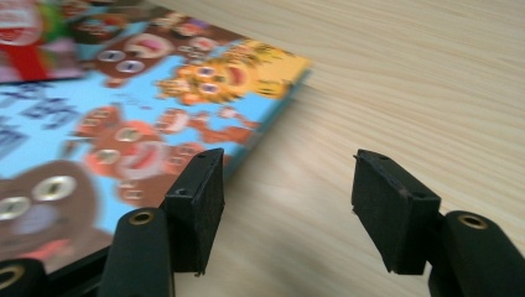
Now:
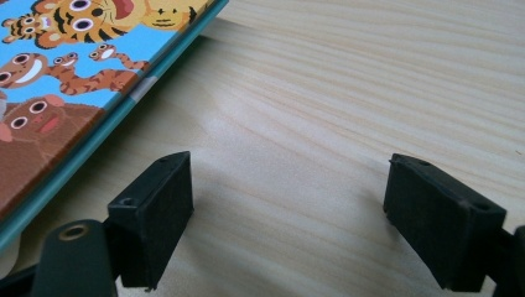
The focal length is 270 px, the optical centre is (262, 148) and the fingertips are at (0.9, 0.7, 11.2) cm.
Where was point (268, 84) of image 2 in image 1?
[336, 142]
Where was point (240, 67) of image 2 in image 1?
[314, 124]
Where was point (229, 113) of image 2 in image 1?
[306, 163]
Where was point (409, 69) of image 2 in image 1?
[453, 140]
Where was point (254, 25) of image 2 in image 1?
[325, 89]
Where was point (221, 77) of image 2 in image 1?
[299, 132]
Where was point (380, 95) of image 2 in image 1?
[429, 160]
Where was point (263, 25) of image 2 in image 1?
[332, 90]
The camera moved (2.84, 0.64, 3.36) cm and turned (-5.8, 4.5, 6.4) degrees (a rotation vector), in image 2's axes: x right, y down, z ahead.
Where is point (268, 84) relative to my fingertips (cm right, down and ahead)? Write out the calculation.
Same point in image 1: (336, 142)
Lens distortion: small
Without the rotation = (336, 142) rotated by (5.8, -4.5, -6.4) degrees = (312, 108)
Parallax in x = 312 - 268 = 44 px
Pixels from centre = 312 - 262 = 50 px
Depth = (focal length * move right - pixels from centre * move ahead) / parallax = (270 * 2.84 - 50 * 3.36) / 44 = (766.8 - 168) / 44 = 598.8 / 44 = 13.6 cm
Right of the camera = (x - centre x) * depth / focal length = (268 - 262) * 13.6 / 270 = 0.3 cm
Down from the camera = (y - centre y) * depth / focal length = (84 - 148) * 13.6 / 270 = -3.2 cm
From the fingertips = (right, down, depth) - fingertips = (0.3, -3.2, 13.6) - (0.9, 0.7, 11.2) = (-0.6, -3.9, 2.4) cm
Is that point where the fingertips would close? no
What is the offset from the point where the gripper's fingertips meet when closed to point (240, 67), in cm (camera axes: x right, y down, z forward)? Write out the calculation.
Same point in image 1: (314, 124)
Lens distortion: small
Without the rotation = (314, 124) rotated by (5.8, -4.5, -6.4) degrees = (288, 92)
Parallax in x = 288 - 240 = 48 px
Pixels from centre = 288 - 262 = 26 px
Depth = (focal length * move right - pixels from centre * move ahead) / parallax = (270 * 2.84 - 26 * 3.36) / 48 = (766.8 - 87.36) / 48 = 679.44 / 48 = 14.2 cm
Right of the camera = (x - centre x) * depth / focal length = (240 - 262) * 14.2 / 270 = -1.2 cm
Down from the camera = (y - centre y) * depth / focal length = (67 - 148) * 14.2 / 270 = -4.3 cm
From the fingertips = (right, down, depth) - fingertips = (-1.2, -4.3, 14.2) - (0.9, 0.7, 11.2) = (-2.1, -5.0, 3.0) cm
Is that point where the fingertips would close? no
